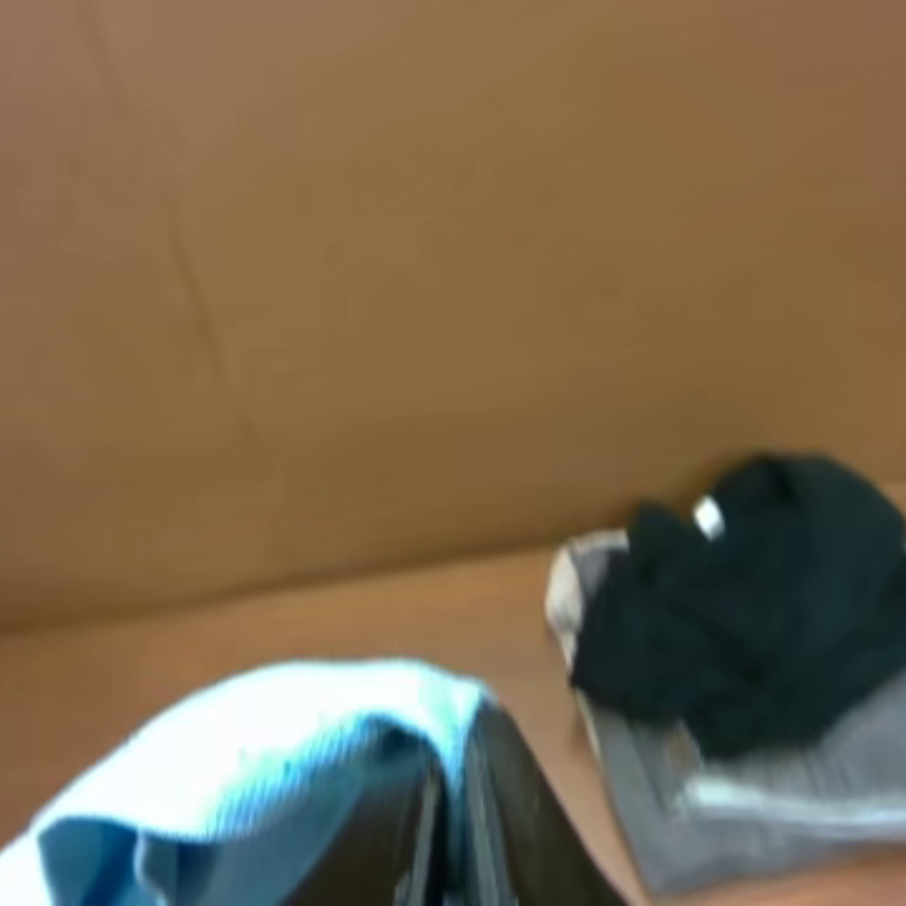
1. Which way in the image, up or down, should the robot move the grey garment seen at <763, 814> to put it at the small white tag?
Up
2. Would the robot find the black garment seen at <751, 627> narrow enough for its fingers, which open to 30 centimetres?
Yes
3. To head to the black garment seen at <751, 627>, should the grey garment seen at <763, 814> move down or up in the image?
Up
4. Centring the black garment seen at <751, 627> horizontally in the frame: does it need to travel right or left?
Left
